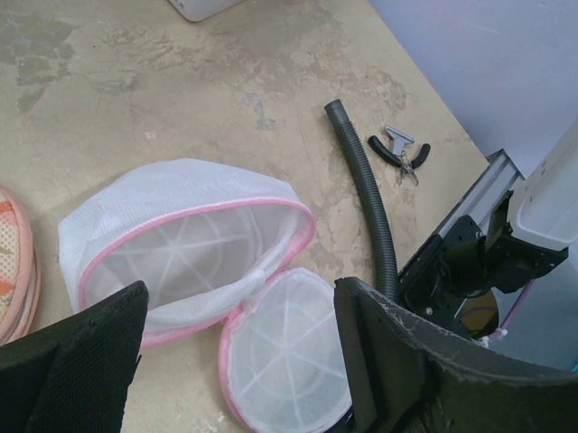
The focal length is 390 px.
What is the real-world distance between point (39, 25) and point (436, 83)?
2.015ft

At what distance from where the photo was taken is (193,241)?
14.56 inches

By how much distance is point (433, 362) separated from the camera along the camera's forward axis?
0.246 ft

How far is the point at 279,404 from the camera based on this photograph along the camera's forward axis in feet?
1.167

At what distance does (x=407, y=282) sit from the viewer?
19.22 inches

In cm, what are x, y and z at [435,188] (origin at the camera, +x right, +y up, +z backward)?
(21.7, 4.1, -58.7)

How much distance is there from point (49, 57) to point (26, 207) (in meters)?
0.158

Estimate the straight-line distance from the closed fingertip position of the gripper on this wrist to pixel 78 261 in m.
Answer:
0.149

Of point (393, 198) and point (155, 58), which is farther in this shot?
point (393, 198)

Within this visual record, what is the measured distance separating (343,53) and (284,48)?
0.354 ft

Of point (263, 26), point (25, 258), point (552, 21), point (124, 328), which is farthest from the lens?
point (552, 21)

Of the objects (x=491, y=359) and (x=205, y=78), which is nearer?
(x=491, y=359)

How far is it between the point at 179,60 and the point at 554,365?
25.52 inches

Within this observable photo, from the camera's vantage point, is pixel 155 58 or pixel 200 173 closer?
pixel 200 173

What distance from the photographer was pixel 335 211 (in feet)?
1.567

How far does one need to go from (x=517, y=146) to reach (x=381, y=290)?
1.403 feet

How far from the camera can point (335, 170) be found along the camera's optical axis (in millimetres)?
500

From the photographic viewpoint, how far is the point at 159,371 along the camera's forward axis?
0.322 m

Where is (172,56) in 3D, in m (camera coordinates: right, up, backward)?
(-0.134, 0.183, -0.436)

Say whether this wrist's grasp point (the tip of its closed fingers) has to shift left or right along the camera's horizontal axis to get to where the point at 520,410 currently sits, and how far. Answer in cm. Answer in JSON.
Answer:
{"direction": "right", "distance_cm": 4.6}

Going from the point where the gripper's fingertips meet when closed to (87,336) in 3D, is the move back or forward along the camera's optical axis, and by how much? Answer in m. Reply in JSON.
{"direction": "back", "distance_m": 0.054}

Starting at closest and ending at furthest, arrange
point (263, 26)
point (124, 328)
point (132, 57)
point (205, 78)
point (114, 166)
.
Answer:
point (124, 328), point (114, 166), point (132, 57), point (205, 78), point (263, 26)

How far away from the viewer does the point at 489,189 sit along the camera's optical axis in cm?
64.6

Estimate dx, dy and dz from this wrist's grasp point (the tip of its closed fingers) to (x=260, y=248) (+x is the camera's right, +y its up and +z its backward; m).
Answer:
(-0.013, -0.005, -0.235)

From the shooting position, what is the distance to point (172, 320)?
0.260 meters

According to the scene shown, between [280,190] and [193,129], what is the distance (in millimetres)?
158

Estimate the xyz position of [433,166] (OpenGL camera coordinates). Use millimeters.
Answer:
(220, 76, -604)
